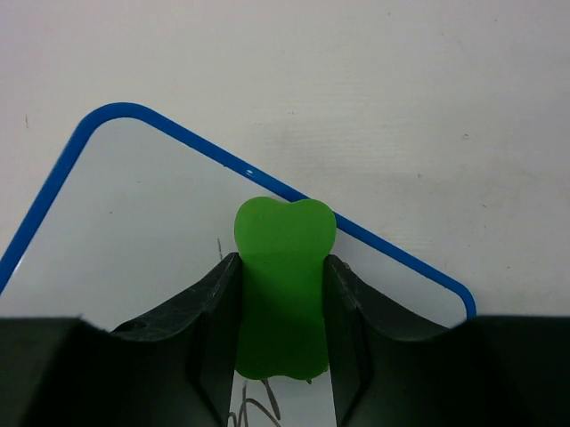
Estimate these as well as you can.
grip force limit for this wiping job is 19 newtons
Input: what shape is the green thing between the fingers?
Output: it's a rounded, peanut-like shape that narrows in the middle.
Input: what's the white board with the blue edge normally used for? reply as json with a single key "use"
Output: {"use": "writing and drawing on with markers"}
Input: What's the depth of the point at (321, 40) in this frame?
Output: The point at (321, 40) lies at roughly 28.3cm from the camera.
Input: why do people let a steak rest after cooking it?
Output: resting helps the meat hold onto its juices when you cut it.
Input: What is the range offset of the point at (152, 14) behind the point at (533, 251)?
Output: The front-to-back separation from the point at (533, 251) back to the point at (152, 14) is 14.5cm.
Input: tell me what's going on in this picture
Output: a gripper with two dark fingers is holding a green object over a blue-edged white board that has some dark marks on it.
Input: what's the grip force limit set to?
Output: 19 newtons
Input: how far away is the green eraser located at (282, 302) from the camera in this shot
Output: In this image, the depth of the green eraser located at (282, 302) is roughly 13.5cm.
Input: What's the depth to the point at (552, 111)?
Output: Relative to the camera, the point at (552, 111) sits at a depth of 21.9cm.
